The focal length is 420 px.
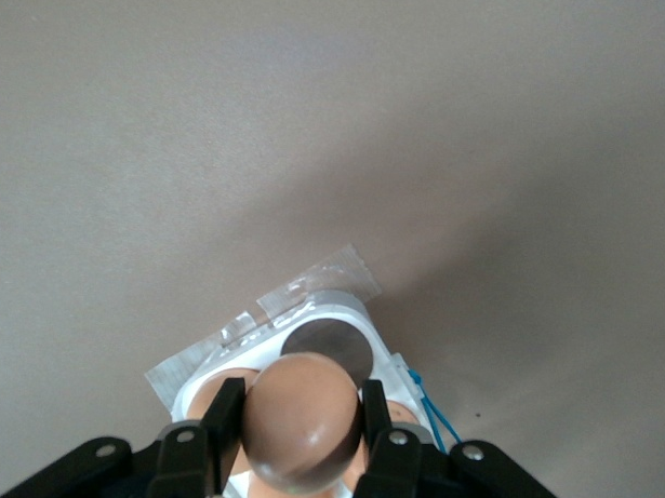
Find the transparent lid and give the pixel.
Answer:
(261, 319)

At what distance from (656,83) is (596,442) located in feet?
0.616

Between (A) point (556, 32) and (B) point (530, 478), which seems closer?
(B) point (530, 478)

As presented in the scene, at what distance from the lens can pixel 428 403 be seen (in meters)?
0.205

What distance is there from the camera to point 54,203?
20.9 cm

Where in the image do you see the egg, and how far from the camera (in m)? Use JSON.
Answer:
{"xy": [304, 421], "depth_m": 0.129}

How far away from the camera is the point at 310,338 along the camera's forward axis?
183 mm

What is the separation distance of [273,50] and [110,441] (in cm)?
17.1

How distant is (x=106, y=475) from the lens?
0.330ft

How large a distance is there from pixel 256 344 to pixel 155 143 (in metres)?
0.110

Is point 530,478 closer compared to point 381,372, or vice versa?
point 530,478

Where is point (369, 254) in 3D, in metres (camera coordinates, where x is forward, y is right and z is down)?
(0.212, 0.019, 0.003)

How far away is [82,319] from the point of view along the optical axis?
8.65 inches

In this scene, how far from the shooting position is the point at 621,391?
22.3 centimetres

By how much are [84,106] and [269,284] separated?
0.125 metres

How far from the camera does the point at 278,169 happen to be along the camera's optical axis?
0.206m

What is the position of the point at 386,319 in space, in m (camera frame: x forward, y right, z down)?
(0.218, 0.028, 0.037)

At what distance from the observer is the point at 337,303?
0.620 feet

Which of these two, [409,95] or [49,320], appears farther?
[49,320]
